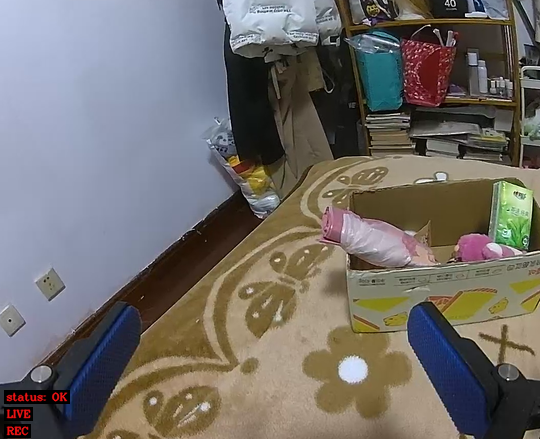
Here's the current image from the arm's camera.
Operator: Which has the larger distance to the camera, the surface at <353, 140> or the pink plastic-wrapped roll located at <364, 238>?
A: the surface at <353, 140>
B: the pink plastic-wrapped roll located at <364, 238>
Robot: A
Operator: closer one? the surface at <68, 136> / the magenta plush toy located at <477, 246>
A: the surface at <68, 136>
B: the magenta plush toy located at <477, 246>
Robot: B
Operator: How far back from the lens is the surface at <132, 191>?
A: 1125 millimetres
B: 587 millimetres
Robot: A
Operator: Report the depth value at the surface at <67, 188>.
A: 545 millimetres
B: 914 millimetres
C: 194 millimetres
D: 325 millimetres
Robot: B
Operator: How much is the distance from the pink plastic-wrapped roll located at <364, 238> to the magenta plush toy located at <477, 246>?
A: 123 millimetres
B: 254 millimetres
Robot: A
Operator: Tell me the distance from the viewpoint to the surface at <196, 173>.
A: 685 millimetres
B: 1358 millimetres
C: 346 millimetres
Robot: B
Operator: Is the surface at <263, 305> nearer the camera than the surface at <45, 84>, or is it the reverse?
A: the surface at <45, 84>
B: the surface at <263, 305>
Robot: B
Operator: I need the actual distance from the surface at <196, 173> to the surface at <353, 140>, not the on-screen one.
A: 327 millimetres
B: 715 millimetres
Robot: B
